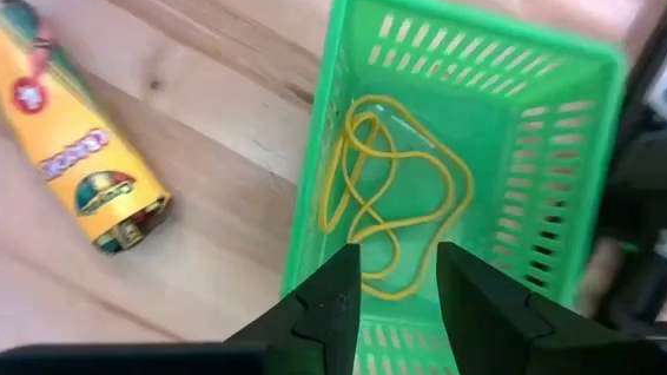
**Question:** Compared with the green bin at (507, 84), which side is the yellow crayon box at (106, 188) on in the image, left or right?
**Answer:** left

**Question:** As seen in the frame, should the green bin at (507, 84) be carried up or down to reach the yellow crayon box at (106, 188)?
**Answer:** down

